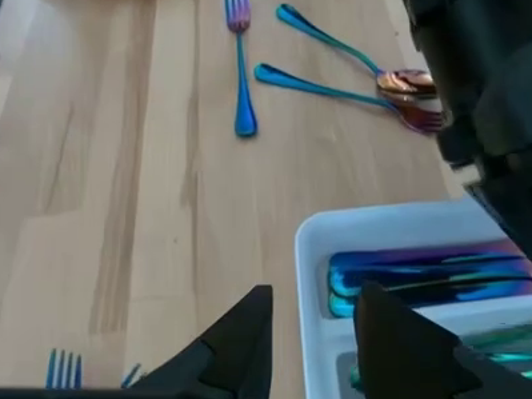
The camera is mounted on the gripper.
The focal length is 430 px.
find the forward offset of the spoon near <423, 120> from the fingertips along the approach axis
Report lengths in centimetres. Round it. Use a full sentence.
Along where the gripper points, the separation between its tips and the spoon near <423, 120> is 26 centimetres.
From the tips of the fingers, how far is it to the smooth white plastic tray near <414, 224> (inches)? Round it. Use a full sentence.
The smooth white plastic tray near <414, 224> is located 7 inches from the end effector's fingertips.
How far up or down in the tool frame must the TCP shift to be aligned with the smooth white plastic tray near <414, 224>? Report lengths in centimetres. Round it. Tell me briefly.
Go 4 centimetres down.
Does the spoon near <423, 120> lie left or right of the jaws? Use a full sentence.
With the gripper as reference, the spoon near <423, 120> sits to the right.
